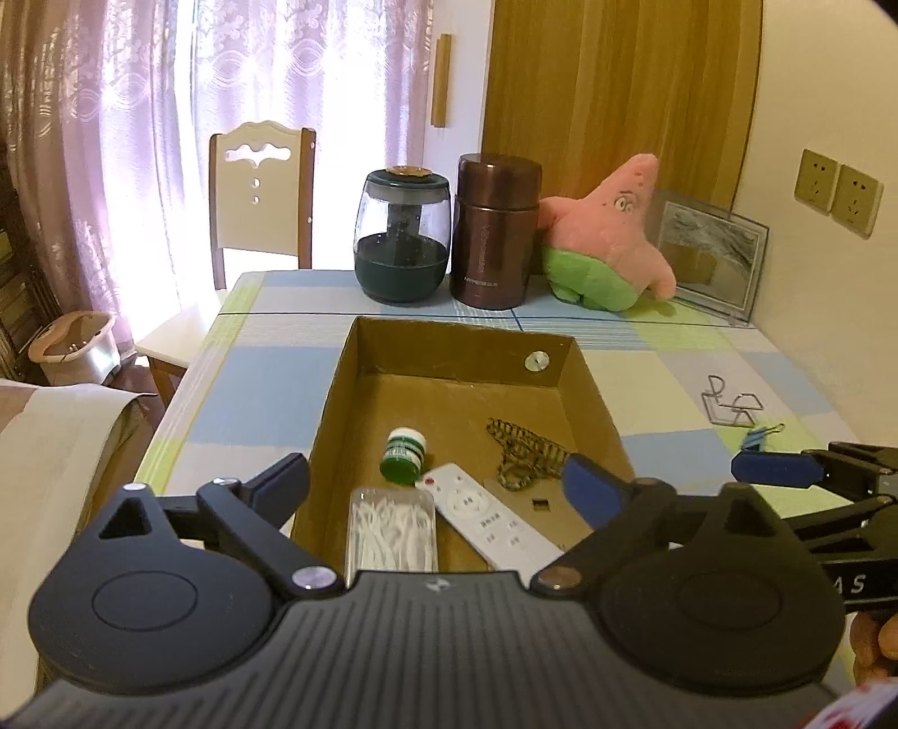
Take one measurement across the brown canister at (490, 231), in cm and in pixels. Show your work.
Physical size ≈ 10.6 cm
Edge pixels: (453, 228), (534, 235)
Size in pixels = sqrt((534 - 453)^2 + (235 - 228)^2) = 81 px
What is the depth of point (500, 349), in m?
0.41
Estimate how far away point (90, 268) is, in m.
1.26
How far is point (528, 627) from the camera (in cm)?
4.9
